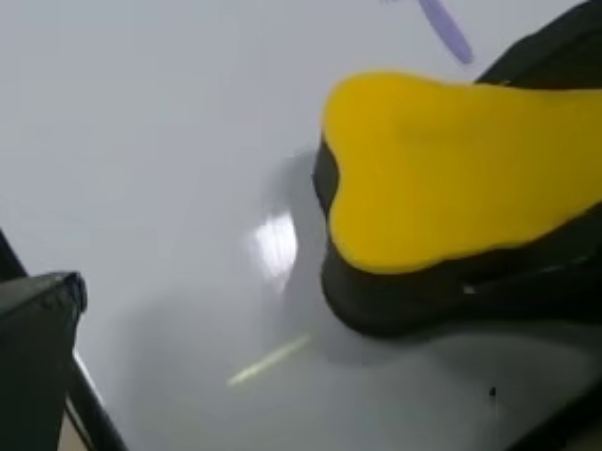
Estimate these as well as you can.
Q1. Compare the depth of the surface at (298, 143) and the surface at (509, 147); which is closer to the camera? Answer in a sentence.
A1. The surface at (509, 147) is closest.

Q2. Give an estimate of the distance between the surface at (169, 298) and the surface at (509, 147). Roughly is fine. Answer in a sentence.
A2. It comes to 2in.

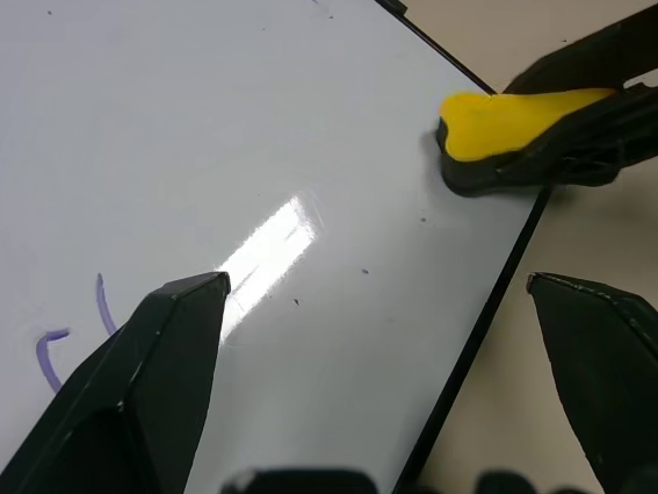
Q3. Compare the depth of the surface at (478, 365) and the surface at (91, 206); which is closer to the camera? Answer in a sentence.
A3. The surface at (91, 206) is closest.

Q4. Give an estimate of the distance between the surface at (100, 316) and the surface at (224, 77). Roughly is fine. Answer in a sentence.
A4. It comes to 4in.

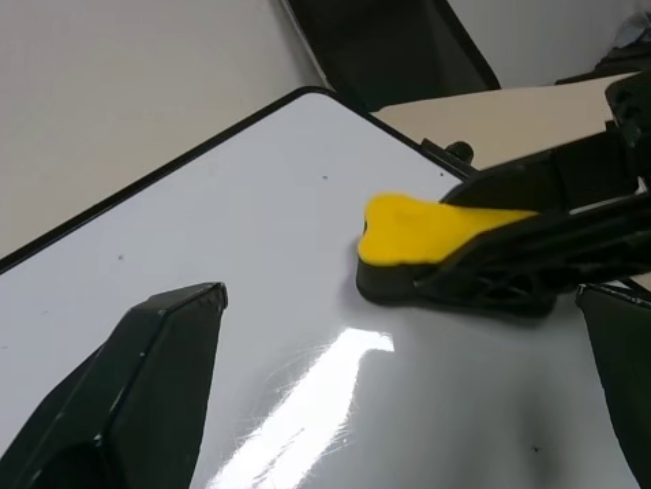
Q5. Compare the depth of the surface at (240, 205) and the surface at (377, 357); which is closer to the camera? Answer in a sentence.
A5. The surface at (377, 357) is closest.

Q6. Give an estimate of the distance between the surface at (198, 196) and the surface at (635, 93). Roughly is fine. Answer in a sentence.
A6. It comes to 6in.

